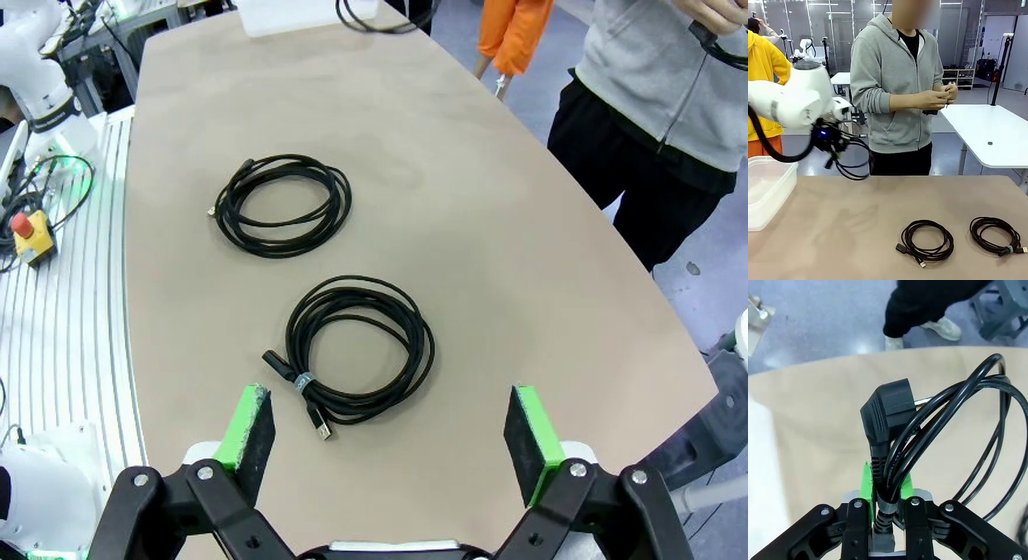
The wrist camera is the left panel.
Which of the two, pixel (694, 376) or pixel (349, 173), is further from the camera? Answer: Pixel (349, 173).
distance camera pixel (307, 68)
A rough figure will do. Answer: 68 centimetres.
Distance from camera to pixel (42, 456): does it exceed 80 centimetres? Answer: No.
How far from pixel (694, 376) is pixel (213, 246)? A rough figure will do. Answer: 58 centimetres.
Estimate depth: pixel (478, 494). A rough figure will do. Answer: 33 centimetres.
